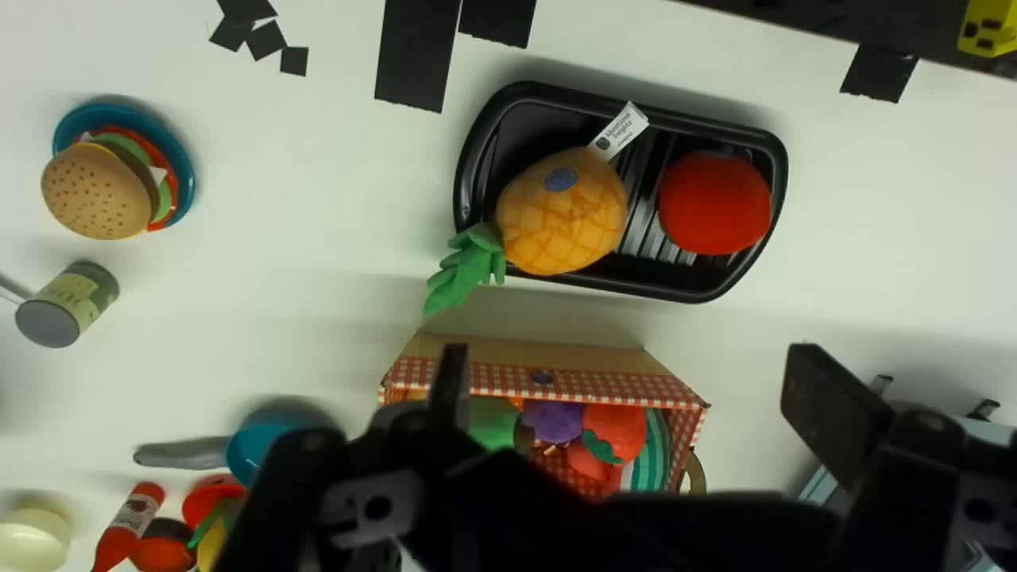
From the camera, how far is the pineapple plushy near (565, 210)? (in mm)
About 405 mm.
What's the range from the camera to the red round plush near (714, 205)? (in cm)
About 41.2 cm.
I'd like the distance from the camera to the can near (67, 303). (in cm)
About 44.9 cm.
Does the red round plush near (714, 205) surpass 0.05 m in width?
Yes.
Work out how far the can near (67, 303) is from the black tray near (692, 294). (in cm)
About 50.0 cm.
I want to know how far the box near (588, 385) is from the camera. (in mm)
About 476 mm.
